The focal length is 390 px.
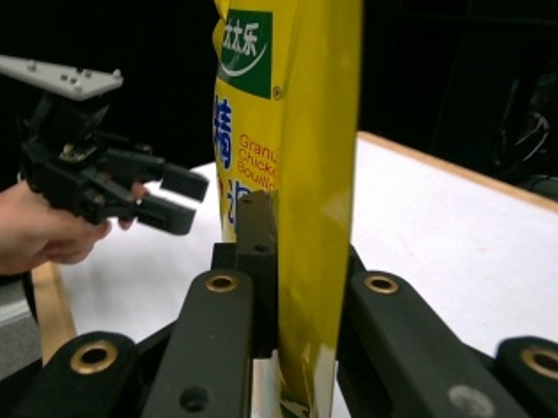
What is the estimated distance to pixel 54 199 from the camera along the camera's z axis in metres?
0.264

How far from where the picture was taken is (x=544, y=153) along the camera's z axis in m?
1.724

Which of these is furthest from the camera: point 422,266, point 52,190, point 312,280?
point 422,266

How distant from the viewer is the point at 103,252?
16.71 inches

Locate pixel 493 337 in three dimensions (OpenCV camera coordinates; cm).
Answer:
(16.5, 10.0, 31.3)

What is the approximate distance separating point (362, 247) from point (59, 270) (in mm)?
331

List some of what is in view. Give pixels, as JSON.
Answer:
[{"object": "pouch", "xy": [286, 110]}]

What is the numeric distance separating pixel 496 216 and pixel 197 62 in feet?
3.218

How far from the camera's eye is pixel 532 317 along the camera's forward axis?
12.95 inches

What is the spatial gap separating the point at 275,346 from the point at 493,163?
5.950 ft

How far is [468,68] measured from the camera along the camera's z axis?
54.48 inches

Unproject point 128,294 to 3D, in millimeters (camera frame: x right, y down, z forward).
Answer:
(-147, 84, 364)

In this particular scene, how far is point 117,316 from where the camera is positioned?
341 millimetres

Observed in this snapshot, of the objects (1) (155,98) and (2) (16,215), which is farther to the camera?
(1) (155,98)

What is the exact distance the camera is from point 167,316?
34.1cm

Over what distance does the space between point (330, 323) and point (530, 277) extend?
0.374 meters

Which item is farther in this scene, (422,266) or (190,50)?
(190,50)

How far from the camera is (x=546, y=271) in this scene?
14.74 inches
